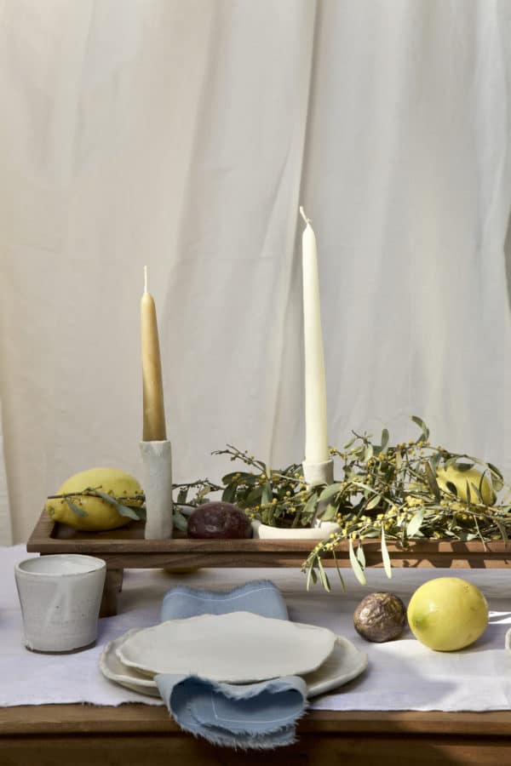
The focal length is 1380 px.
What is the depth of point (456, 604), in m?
1.359
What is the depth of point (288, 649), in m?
1.320
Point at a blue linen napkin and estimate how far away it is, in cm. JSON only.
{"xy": [233, 700], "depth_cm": 122.2}
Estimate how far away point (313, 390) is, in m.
1.488
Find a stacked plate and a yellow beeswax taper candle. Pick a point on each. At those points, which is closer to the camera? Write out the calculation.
Stacked plate: at (232, 653), depth ≈ 131.0 cm
Yellow beeswax taper candle: at (151, 370), depth ≈ 145.3 cm
Depths: 131.0 < 145.3
Answer: stacked plate
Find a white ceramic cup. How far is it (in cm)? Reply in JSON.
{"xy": [60, 601], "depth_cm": 135.0}
